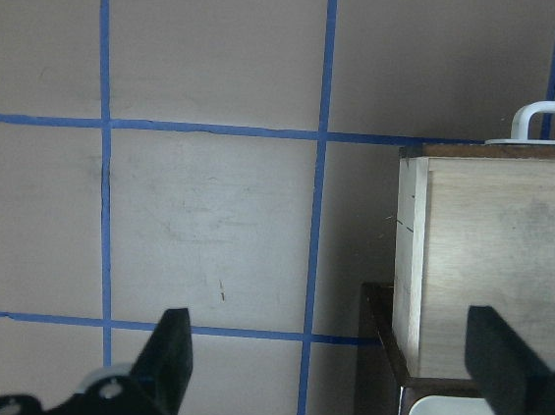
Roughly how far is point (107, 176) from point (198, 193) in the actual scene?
4.1 inches
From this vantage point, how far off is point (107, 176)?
20.6 inches
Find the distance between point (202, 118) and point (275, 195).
4.6 inches
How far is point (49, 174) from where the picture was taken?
20.8 inches
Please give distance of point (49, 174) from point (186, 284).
7.8 inches
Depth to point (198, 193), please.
20.5 inches
